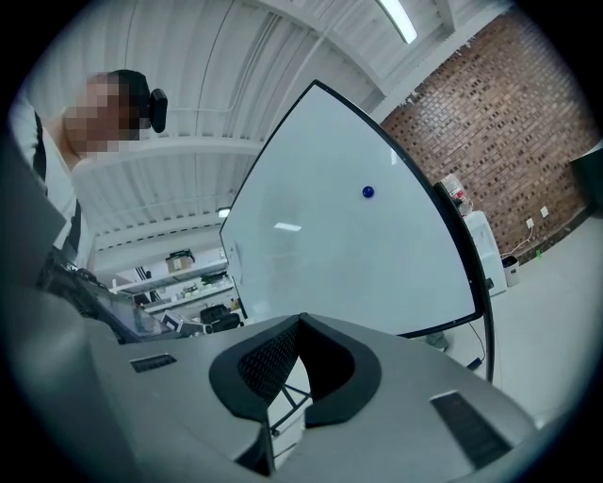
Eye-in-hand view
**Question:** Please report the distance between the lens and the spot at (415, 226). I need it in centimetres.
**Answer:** 31.0 centimetres or so.

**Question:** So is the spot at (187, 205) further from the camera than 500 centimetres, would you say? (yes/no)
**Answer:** No.

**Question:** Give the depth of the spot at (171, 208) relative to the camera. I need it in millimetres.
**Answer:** Somewhere near 2128 millimetres.

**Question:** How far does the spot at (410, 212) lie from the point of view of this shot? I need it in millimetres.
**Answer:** Its depth is about 313 millimetres.

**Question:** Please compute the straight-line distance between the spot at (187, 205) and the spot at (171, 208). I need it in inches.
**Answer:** Close to 12.2 inches.

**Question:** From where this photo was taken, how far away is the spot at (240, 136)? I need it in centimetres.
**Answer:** About 167.4 centimetres.

